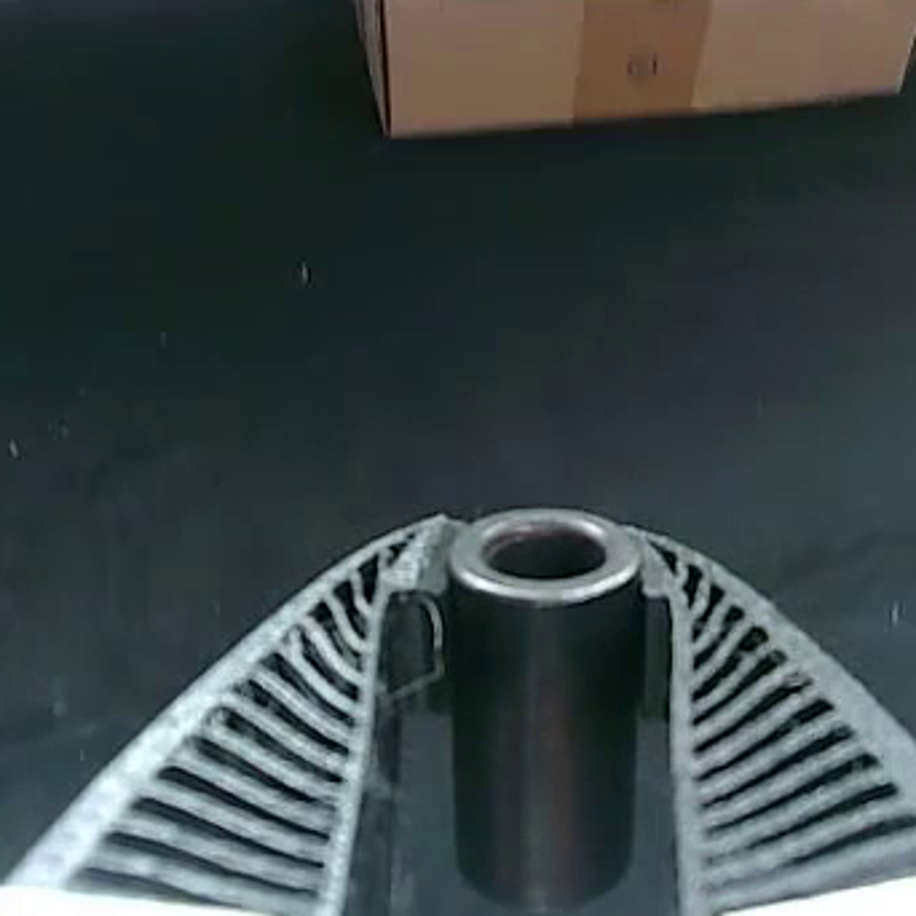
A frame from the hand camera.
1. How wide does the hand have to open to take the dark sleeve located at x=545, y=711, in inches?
0.7 in
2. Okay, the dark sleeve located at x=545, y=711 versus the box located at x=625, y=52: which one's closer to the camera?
The dark sleeve
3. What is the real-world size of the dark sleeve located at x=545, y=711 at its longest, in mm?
41 mm
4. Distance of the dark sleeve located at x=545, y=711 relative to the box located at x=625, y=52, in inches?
11.7 in
